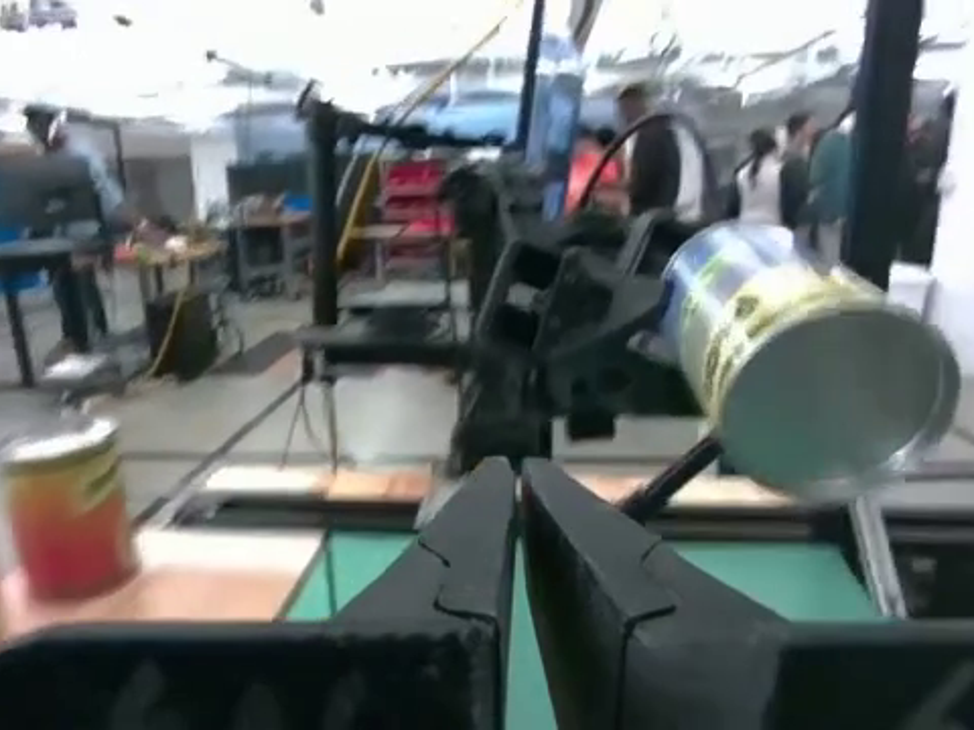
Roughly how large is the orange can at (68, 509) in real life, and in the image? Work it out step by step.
Real size ≈ 10.4 cm
Edges: (55, 426), (82, 596)
Size in the image = √((82 − 55)² + (596 − 426)²) = 172 px
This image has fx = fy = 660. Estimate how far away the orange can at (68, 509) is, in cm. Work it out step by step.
Depth = focal length × real size ÷ size in the image = 660 × 10.4 ÷ 172 = 39.9 cm
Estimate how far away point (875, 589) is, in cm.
59.9
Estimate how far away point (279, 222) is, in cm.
554.2
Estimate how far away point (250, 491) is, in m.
0.83
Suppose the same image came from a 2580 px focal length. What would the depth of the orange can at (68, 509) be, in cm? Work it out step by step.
Depth = focal length × real size ÷ size in the image = 2580 × 10.4 ÷ 172 = 156.0 cm
